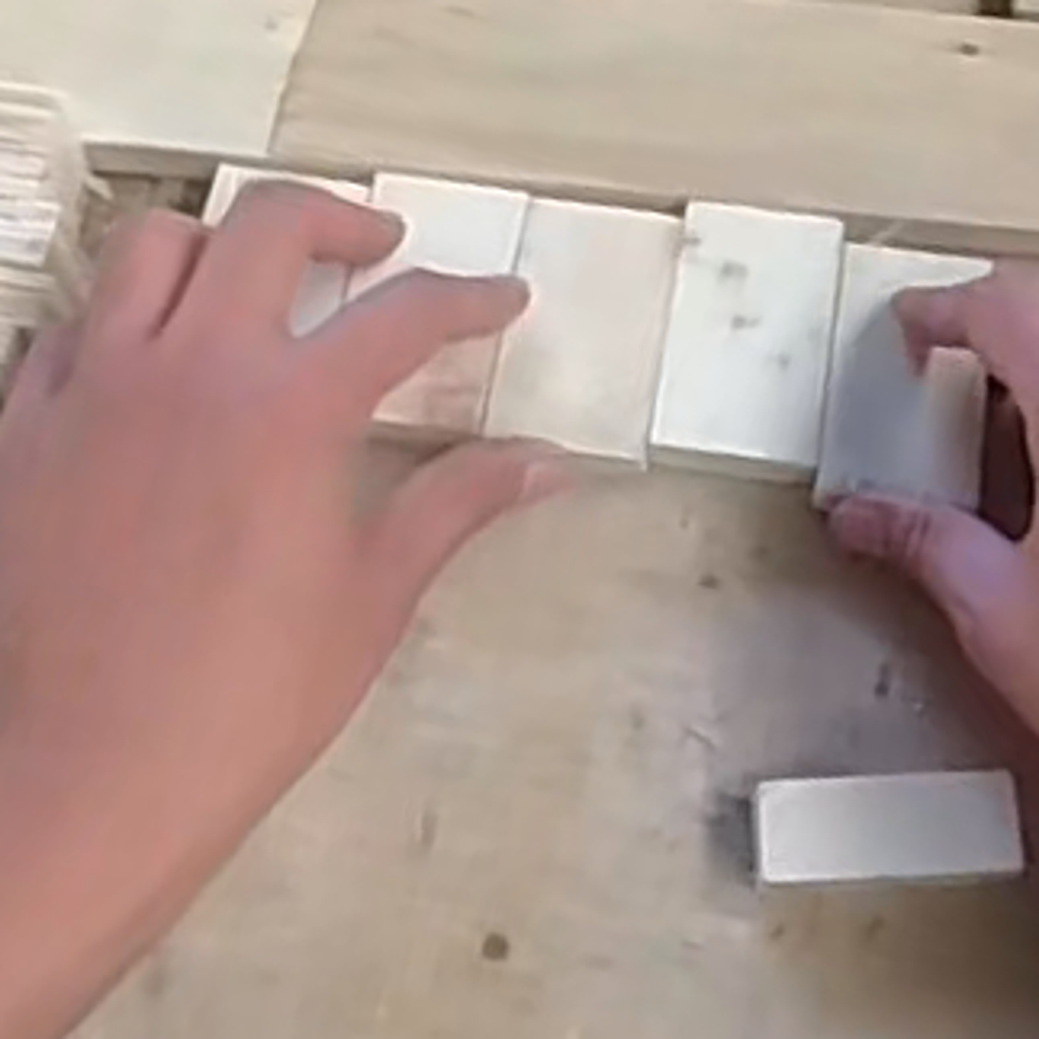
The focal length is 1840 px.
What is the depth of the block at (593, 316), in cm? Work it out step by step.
Opposite edges: (601, 204), (562, 452)
Actual size: about 6.6 cm
Size in the image = sqrt((601 - 562)^2 + (452 - 204)^2) = 251 px
Distance from the camera = focal length * actual size / size in the image = 1840 * 6.6 / 251 = 48.4 cm
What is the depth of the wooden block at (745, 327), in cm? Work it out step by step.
Opposite edges: (761, 208), (727, 472)
Actual size: about 6.9 cm
Size in the image = sqrt((761 - 727)^2 + (472 - 208)^2) = 266 px
Distance from the camera = focal length * actual size / size in the image = 1840 * 6.9 / 266 = 47.7 cm
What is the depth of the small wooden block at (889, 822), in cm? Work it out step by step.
Opposite edges: (751, 833), (1021, 825)
Actual size: about 6.2 cm
Size in the image = sqrt((1021 - 751)^2 + (833 - 825)^2) = 270 px
Distance from the camera = focal length * actual size / size in the image = 1840 * 6.2 / 270 = 42.3 cm
